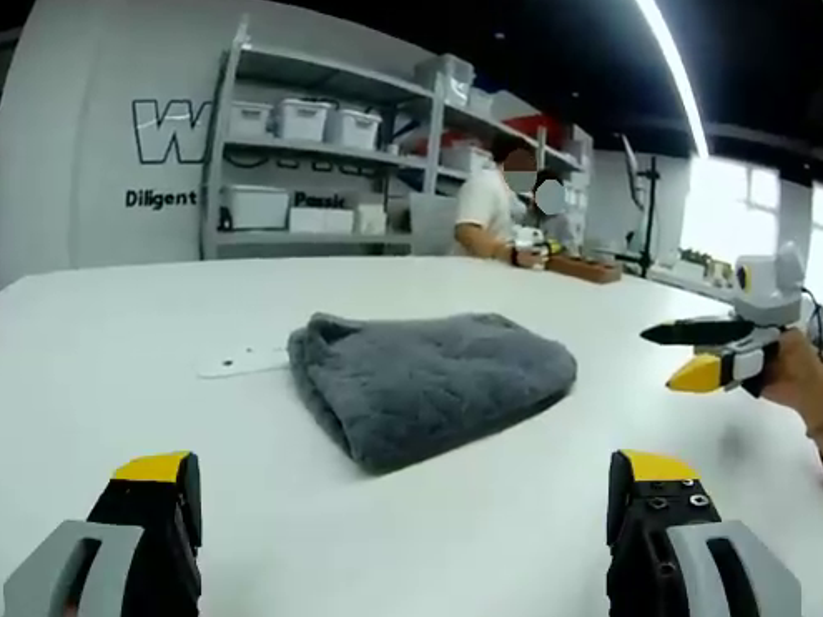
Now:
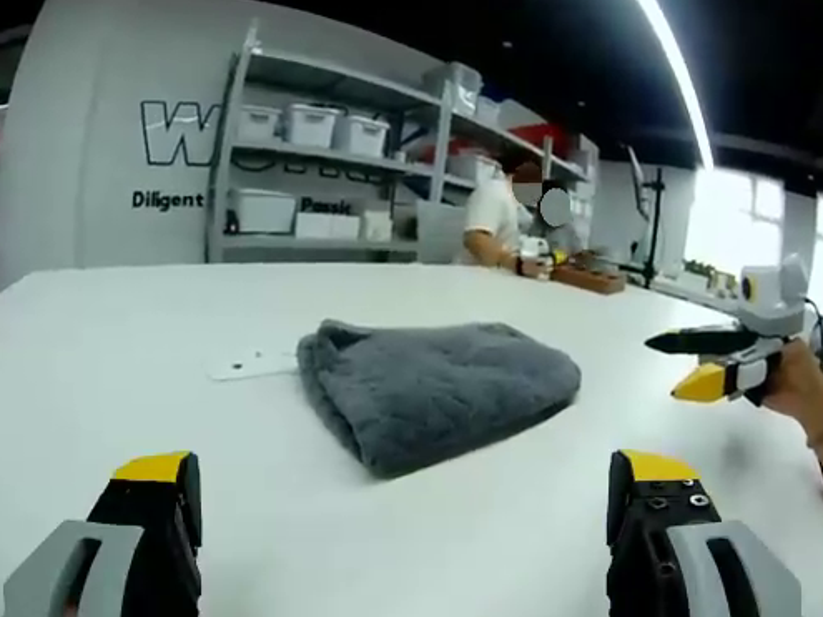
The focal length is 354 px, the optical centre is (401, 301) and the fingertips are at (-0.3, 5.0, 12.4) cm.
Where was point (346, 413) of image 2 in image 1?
[336, 408]
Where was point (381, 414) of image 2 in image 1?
[372, 410]
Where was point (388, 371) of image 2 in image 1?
[379, 365]
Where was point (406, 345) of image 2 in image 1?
[398, 337]
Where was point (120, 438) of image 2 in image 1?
[111, 438]
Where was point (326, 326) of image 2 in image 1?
[316, 320]
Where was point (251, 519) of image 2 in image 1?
[250, 518]
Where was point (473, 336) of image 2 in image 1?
[466, 328]
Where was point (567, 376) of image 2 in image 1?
[563, 367]
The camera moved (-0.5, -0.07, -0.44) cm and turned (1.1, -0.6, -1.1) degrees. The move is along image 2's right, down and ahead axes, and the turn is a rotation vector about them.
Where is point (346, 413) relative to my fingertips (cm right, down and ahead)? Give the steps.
Match in image 1: (336, 408)
Lens distortion: small
With the camera's turn undone = (336, 408) rotated by (-1.1, 0.6, 1.1) degrees = (337, 414)
Disparity in x = 337 - 346 = -9 px, too small to triangulate
Estimated depth ≈ 23.4 cm
Right of the camera ≈ -3.8 cm
Down from the camera ≈ 7.7 cm
From the fingertips = (right, down, depth) - fingertips = (-3.8, 7.7, 23.4) - (-0.3, 5.0, 12.4) = (-3.5, 2.7, 11.0) cm
Would closing now pinch that exact spot? no
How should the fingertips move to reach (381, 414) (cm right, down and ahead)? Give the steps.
Match in image 1: (372, 410)
Lens distortion: small
With the camera's turn undone = (372, 410) rotated by (-1.1, 0.6, 1.1) degrees = (373, 417)
Disparity in x = 373 - 381 = -8 px, too small to triangulate
Estimated depth ≈ 21.8 cm
Right of the camera ≈ -1.3 cm
Down from the camera ≈ 7.3 cm
From the fingertips = (right, down, depth) - fingertips = (-1.3, 7.3, 21.8) - (-0.3, 5.0, 12.4) = (-1.0, 2.3, 9.4) cm
Would closing now pinch that exact spot? no
